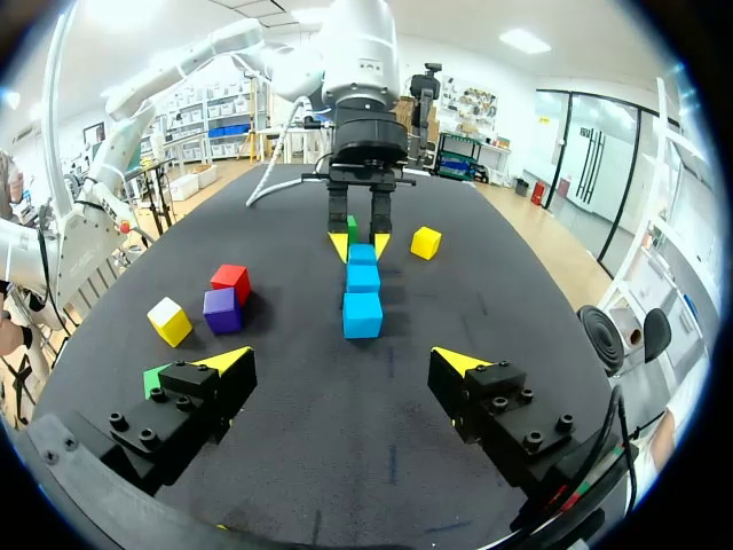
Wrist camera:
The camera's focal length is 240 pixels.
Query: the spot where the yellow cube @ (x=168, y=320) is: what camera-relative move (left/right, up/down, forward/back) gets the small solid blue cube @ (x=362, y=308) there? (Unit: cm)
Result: left by 16.9, down by 1.1, back by 3.7
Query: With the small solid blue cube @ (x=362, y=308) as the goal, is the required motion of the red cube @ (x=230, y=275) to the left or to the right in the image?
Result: right
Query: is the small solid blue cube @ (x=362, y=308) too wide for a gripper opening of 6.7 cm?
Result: No.
